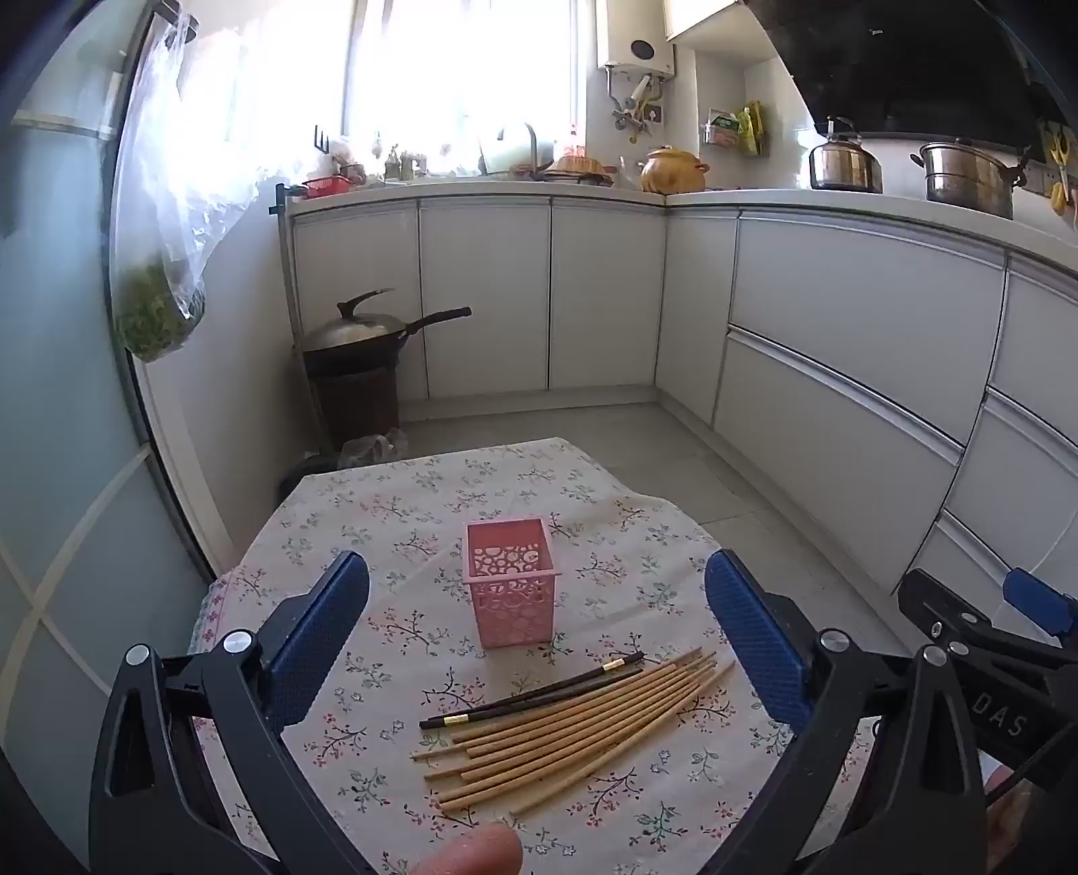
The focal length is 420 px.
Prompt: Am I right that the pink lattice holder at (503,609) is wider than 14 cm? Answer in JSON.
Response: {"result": false}

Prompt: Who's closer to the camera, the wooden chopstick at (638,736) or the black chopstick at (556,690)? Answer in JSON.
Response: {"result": "wooden chopstick"}

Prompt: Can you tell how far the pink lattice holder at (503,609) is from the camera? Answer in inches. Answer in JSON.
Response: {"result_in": 13}

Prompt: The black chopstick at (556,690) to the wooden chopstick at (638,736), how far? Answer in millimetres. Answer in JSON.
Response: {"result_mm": 83}

